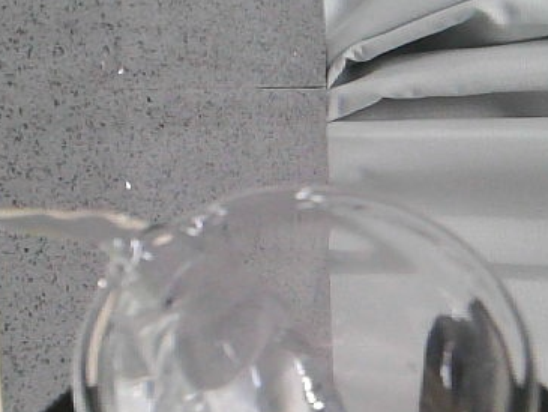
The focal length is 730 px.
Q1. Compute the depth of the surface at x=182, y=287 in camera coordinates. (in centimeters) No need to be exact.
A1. 12 cm or so.

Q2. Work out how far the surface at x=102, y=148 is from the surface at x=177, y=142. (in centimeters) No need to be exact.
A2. Straight line: 6 cm.

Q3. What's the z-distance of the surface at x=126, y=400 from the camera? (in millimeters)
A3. It's roughly 91 mm from the lens.

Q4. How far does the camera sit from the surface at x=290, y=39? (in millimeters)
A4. 521 mm, roughly.

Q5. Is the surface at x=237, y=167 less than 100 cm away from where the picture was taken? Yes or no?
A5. Yes

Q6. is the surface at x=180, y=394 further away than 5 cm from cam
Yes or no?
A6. Yes

